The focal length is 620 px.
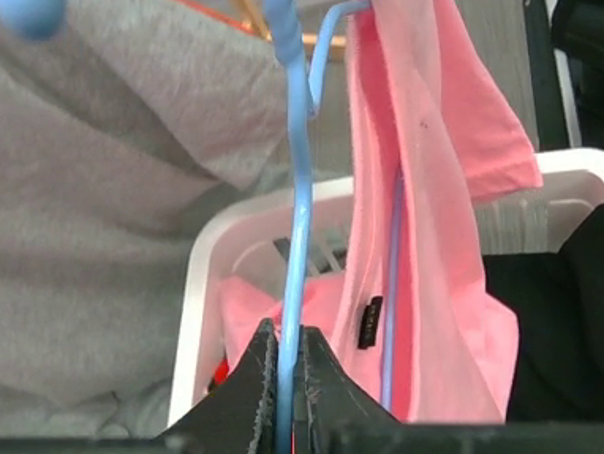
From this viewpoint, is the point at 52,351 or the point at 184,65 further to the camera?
the point at 52,351

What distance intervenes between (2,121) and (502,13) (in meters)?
0.525

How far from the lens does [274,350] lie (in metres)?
0.126

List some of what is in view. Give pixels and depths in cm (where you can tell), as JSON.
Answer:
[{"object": "black garment", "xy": [576, 302], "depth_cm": 40.1}, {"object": "hanger", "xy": [302, 179]}, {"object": "small dark label", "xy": [367, 325]}]

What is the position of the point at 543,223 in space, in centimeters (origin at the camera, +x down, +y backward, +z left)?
(-0.2, -46.9, -18.2)

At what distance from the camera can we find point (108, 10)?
31.7 centimetres

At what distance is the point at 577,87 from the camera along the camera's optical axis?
0.580 meters

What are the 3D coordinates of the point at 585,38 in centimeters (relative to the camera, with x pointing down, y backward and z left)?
(-14.2, -47.2, -21.4)

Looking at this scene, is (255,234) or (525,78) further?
(525,78)

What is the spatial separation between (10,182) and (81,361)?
0.553 feet

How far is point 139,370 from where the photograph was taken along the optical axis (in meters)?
0.519

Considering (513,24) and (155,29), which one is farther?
(513,24)

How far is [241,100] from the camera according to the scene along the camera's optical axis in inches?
15.02

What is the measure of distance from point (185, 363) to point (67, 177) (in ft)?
0.495

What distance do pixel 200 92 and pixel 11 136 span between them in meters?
0.106

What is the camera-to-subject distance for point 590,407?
375mm

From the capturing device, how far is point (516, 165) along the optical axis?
39.7 cm

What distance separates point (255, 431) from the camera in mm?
84
